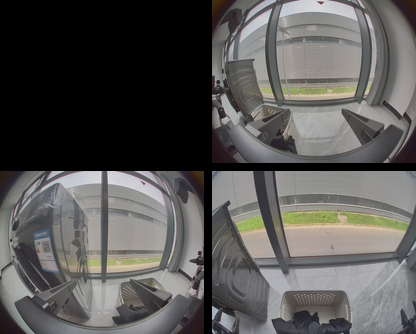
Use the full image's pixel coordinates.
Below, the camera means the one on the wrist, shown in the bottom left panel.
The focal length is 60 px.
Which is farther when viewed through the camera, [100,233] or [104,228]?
[100,233]

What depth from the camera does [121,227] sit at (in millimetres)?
715

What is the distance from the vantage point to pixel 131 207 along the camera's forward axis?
0.610m

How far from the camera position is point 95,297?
0.539 metres

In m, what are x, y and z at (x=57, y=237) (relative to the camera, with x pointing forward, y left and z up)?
(0.108, 0.108, 0.036)

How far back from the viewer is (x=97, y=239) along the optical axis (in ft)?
2.437

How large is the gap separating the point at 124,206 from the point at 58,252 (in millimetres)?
915

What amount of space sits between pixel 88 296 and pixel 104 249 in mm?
510

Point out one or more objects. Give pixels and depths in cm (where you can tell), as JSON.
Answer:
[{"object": "basket", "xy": [125, 290]}, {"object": "clothes", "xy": [129, 313]}, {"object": "machine", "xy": [53, 245], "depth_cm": 11.0}]

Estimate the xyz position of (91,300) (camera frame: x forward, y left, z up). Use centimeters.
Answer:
(47.7, 11.2, -52.2)

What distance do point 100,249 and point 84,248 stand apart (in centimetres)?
44.2

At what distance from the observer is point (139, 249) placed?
0.840 meters

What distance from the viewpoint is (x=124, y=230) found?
731 millimetres

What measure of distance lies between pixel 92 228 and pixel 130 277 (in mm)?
1008

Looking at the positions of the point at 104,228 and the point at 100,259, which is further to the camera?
the point at 100,259

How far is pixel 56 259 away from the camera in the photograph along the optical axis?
12.3 centimetres

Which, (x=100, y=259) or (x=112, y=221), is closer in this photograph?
(x=112, y=221)

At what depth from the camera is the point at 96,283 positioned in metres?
0.768
